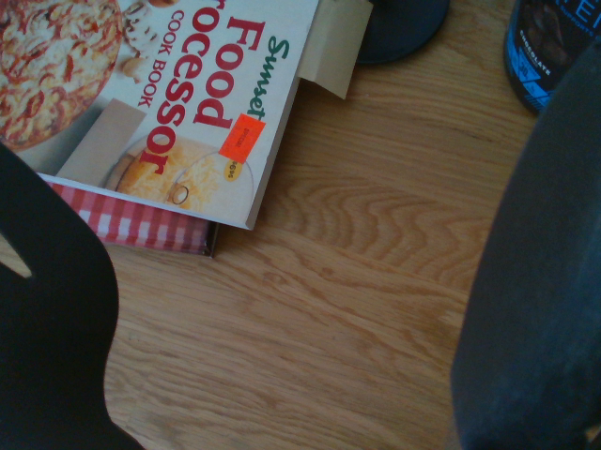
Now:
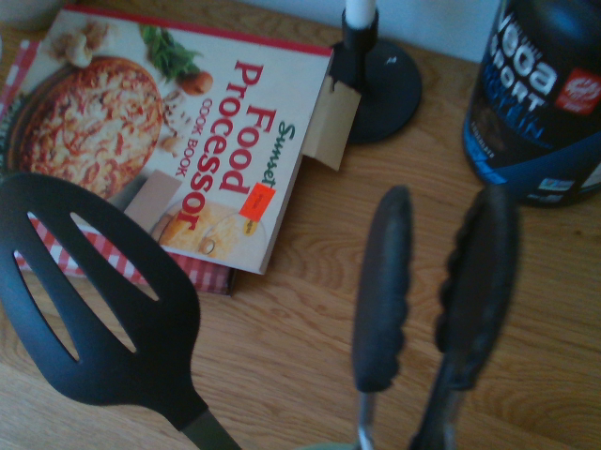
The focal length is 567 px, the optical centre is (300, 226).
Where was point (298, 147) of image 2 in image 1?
[293, 68]
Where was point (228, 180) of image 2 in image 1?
[205, 111]
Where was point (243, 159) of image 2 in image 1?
[224, 85]
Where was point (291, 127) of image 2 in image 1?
[284, 42]
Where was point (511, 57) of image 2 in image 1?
out of view
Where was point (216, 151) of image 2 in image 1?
[189, 75]
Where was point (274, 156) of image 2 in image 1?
[263, 79]
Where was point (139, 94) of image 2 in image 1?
[94, 7]
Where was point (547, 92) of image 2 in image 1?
out of view
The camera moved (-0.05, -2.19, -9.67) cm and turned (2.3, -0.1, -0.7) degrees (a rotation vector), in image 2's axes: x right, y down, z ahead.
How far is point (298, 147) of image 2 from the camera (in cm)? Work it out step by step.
In image 1: (293, 68)
Lens distortion: small
Corrected for the turn = (293, 68) rotated by (-2.3, 0.1, 0.7) degrees = (296, 92)
Shift in y = 92 − 147 = -55 px
Pixels from centre = 92 − 226 = -134 px
Depth = (focal length × move down − pixels from centre × move ahead) ÷ shift = (567 × (-2.19) − (-134) × (-9.67)) ÷ (-55) = (-1241.73 − 1295.78) ÷ (-55) = -2537.51 ÷ (-55) = 46.1 cm
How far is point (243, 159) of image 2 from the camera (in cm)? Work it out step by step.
In image 1: (224, 85)
Lens distortion: small
Corrected for the turn = (224, 85) rotated by (-2.3, 0.1, 0.7) degrees = (227, 108)
Shift in y = 108 − 159 = -51 px
Pixels from centre = 108 − 226 = -118 px
Depth = (focal length × move down − pixels from centre × move ahead) ÷ shift = (567 × (-2.19) − (-118) × (-9.67)) ÷ (-51) = (-1241.73 − 1141.06) ÷ (-51) = -2382.79 ÷ (-51) = 46.7 cm
